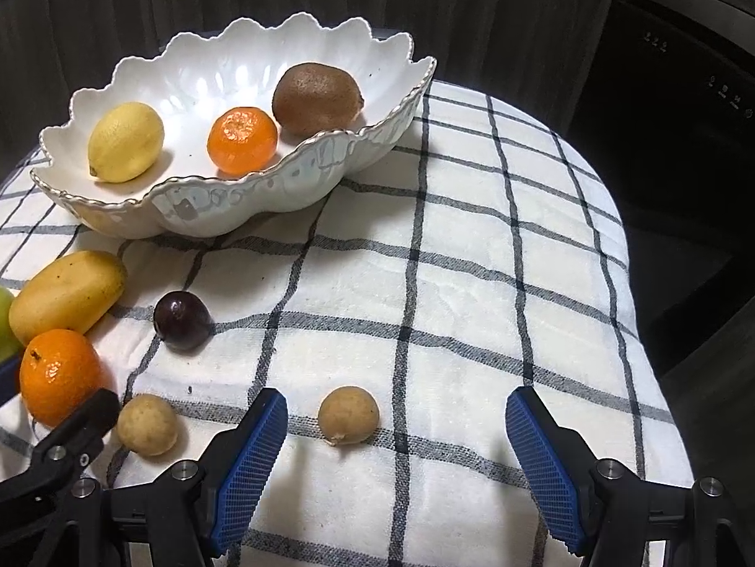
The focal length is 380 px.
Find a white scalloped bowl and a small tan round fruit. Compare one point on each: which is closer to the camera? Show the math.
White scalloped bowl: pixel (202, 77), depth ≈ 28.9 cm
Small tan round fruit: pixel (350, 413), depth ≈ 13.4 cm
Comparison: 13.4 < 28.9
Closer to the camera: small tan round fruit
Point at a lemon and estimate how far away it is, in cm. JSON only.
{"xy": [126, 139], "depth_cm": 19.1}
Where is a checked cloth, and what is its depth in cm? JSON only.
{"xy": [463, 270], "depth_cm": 20.6}
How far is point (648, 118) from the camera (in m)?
0.463
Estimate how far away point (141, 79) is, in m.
0.252
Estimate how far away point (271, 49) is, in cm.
30.2
